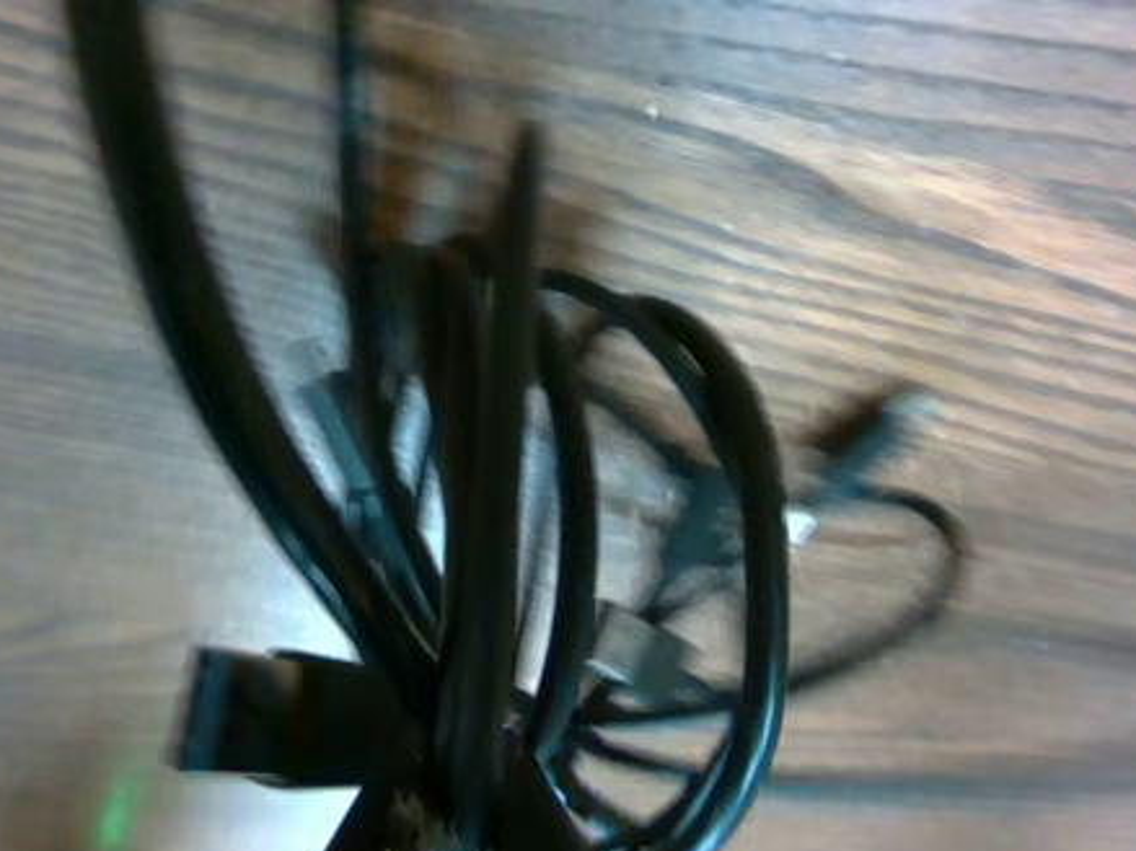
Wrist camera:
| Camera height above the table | 14.2 centimetres |
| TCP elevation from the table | 9.3 centimetres |
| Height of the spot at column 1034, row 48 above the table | 0.0 centimetres |
